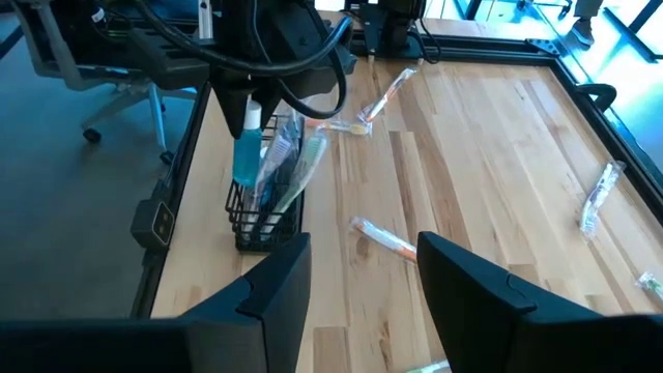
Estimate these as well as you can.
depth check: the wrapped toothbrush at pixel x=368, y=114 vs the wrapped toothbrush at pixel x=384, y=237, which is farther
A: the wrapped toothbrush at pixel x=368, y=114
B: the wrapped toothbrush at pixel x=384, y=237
A
